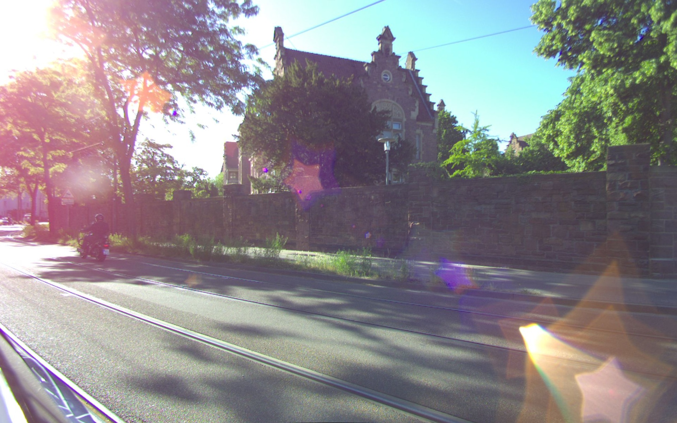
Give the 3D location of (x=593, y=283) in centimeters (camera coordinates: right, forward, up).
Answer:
(508, 687, -139)

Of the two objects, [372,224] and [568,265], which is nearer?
[568,265]

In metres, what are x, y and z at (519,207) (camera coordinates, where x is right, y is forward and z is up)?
(4.68, 8.85, 0.06)

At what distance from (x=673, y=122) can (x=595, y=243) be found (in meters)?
10.4

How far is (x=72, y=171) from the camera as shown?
118ft

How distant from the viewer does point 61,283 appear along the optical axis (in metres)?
8.32

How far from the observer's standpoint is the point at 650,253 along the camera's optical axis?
7.26 meters

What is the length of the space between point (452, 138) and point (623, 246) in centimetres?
5861

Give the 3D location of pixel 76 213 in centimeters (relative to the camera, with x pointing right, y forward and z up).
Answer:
(-2197, 3008, -23)

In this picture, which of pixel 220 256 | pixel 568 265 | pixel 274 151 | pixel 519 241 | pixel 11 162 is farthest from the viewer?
pixel 11 162

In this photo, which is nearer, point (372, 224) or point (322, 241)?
point (372, 224)

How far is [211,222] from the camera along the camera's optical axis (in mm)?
17396

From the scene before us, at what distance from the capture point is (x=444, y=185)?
1005cm

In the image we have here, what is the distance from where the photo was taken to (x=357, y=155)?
60.5 ft

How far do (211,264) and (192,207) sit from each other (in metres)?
8.62

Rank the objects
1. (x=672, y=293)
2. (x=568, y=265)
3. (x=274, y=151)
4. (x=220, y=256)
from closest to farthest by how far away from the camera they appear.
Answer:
1. (x=672, y=293)
2. (x=568, y=265)
3. (x=220, y=256)
4. (x=274, y=151)

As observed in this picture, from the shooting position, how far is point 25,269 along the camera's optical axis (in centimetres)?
1055

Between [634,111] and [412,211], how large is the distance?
13109mm

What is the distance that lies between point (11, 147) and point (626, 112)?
46.3 meters

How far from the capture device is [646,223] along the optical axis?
7.31 metres

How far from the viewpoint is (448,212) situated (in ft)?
32.8

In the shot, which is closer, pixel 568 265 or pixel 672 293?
pixel 672 293

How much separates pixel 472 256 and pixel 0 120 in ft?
97.8
